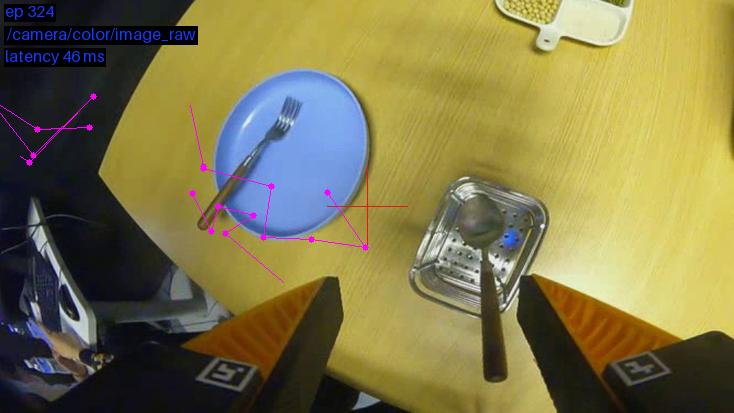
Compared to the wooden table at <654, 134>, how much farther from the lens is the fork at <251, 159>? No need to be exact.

Roughly 148 mm

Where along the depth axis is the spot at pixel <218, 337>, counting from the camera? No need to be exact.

Roughly 106 mm

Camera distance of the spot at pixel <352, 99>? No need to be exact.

Roughly 355 mm

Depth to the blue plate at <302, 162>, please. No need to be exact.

Roughly 384 mm

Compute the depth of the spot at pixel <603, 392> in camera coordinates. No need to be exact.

Roughly 64 mm

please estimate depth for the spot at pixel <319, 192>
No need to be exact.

Roughly 370 mm

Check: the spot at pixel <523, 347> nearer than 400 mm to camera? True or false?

True

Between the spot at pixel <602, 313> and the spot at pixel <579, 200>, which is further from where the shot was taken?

The spot at pixel <579, 200>

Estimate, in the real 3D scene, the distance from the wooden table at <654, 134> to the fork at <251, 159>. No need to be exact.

Roughly 428 mm

